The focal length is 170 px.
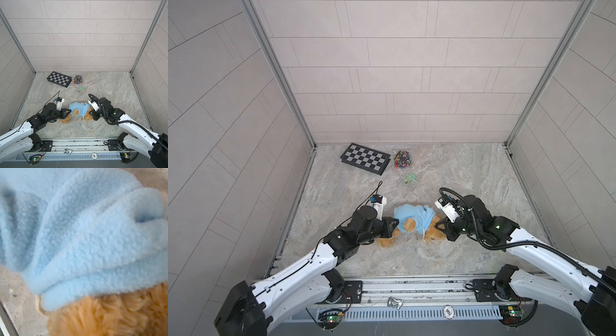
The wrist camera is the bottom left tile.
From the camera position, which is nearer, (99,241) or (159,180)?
(99,241)

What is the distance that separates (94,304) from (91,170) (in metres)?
0.070

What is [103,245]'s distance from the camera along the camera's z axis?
8.1cm

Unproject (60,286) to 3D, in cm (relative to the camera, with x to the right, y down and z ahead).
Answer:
(-1.2, 1.7, 9.1)

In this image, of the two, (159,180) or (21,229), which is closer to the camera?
(21,229)

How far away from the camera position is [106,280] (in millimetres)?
83

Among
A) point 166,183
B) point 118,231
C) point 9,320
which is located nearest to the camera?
point 118,231

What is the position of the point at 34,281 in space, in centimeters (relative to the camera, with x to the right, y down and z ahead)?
(-2.9, 1.6, 10.1)

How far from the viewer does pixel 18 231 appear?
0.098 m

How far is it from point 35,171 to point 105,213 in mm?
57

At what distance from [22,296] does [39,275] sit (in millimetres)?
208

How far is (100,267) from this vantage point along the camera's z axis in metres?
0.081

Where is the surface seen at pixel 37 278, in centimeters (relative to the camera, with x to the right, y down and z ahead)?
(-2.7, 1.4, 9.9)

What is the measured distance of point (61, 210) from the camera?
9.4 cm

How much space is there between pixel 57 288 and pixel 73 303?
1.2 cm

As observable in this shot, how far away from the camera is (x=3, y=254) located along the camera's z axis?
100 mm

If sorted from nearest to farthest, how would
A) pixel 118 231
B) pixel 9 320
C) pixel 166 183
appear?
pixel 118 231 → pixel 166 183 → pixel 9 320

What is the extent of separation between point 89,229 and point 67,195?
0.023 m

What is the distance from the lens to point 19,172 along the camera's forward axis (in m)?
0.114

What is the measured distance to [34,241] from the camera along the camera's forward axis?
99 mm

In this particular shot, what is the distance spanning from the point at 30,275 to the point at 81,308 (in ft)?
0.125

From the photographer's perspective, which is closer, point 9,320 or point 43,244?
point 43,244

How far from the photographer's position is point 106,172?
98 mm
